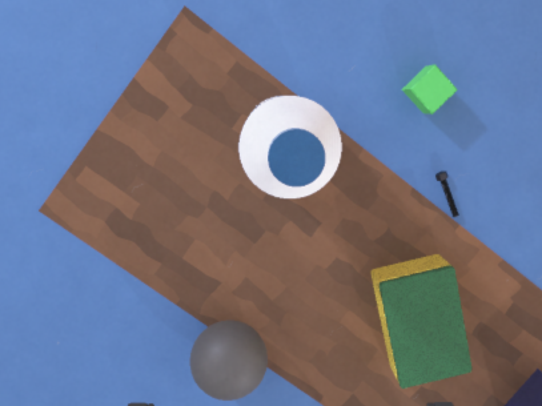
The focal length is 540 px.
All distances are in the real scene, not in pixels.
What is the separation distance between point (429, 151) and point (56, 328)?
369 mm

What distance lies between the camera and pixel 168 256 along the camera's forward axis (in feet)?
1.59

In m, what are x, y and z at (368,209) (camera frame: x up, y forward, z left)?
(-0.006, 0.481, -0.087)

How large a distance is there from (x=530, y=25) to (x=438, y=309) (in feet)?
0.83

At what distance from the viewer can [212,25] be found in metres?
0.45

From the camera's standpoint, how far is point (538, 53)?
0.46 metres

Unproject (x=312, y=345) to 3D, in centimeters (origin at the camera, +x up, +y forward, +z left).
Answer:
(-13.3, 50.4, -3.9)

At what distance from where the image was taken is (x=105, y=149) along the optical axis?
0.47 m

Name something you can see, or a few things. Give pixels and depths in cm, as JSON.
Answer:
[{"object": "bolt", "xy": [448, 192], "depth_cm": 47.4}, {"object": "bottle", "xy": [290, 147], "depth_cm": 27.8}, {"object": "sponge", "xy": [422, 320], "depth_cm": 45.9}, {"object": "ball", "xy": [228, 360], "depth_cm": 43.7}, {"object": "block", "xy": [429, 89], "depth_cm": 43.6}]

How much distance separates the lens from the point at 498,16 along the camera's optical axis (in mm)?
453

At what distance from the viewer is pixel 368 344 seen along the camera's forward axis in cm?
50.5

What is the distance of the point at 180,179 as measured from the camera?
472 millimetres

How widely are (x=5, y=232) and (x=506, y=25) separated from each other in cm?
46.4

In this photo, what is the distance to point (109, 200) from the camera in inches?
18.68
